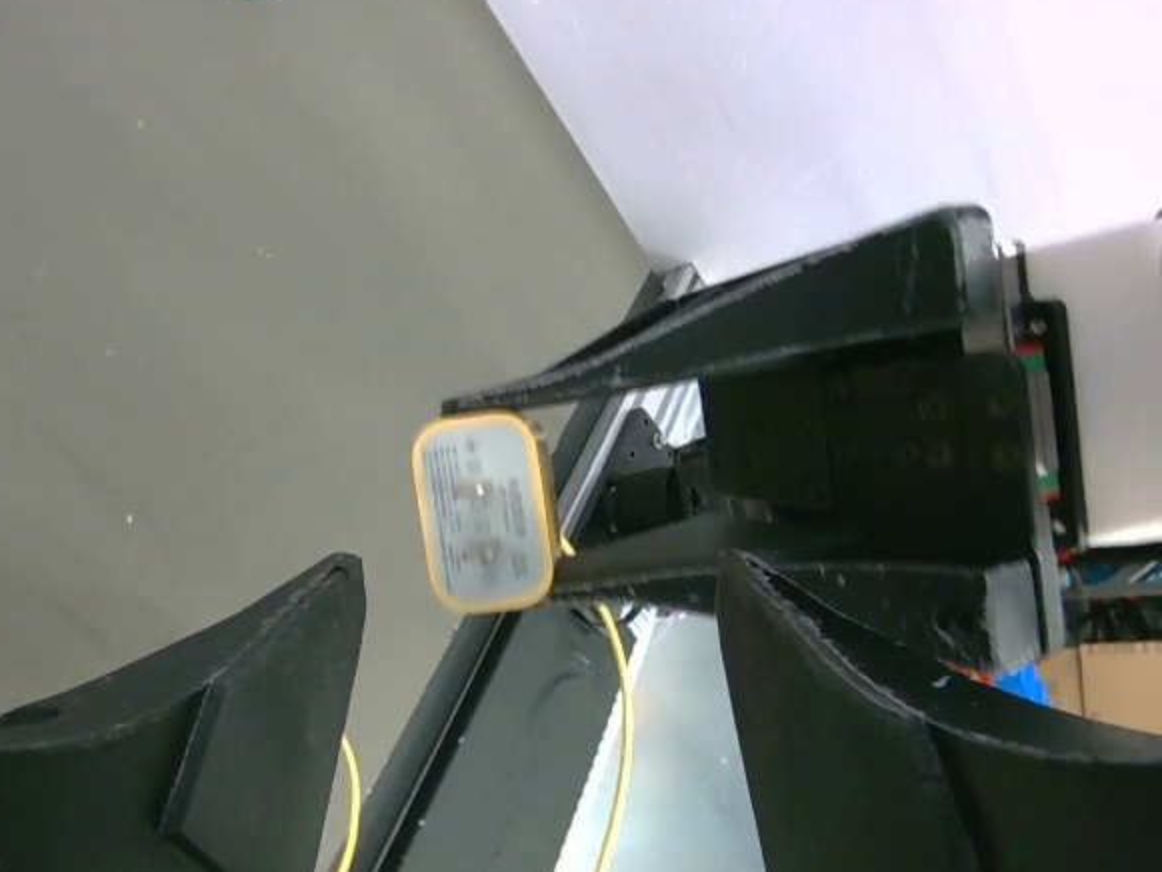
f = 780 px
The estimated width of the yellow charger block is 29 mm.
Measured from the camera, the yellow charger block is 168 mm away.
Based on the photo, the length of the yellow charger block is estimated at 43 mm.
